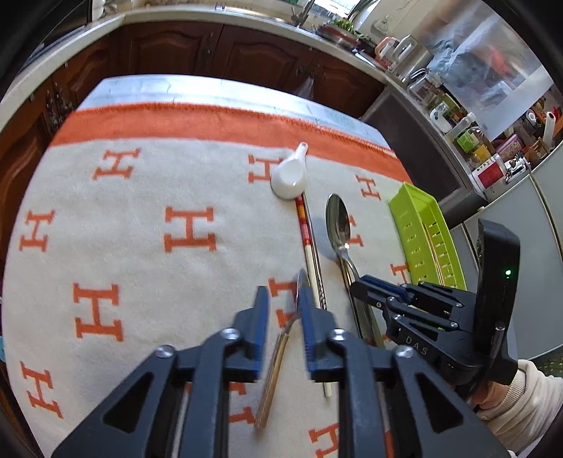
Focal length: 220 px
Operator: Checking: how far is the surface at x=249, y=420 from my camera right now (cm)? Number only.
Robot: 12.6
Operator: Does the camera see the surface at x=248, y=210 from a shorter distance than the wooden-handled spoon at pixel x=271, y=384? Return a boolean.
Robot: false
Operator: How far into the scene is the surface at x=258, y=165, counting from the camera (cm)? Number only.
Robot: 24.3
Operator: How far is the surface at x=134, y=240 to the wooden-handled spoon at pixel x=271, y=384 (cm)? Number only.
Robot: 16.4
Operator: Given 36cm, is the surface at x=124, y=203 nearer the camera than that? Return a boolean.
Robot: true
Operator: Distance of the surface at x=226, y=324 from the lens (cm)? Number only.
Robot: 15.7
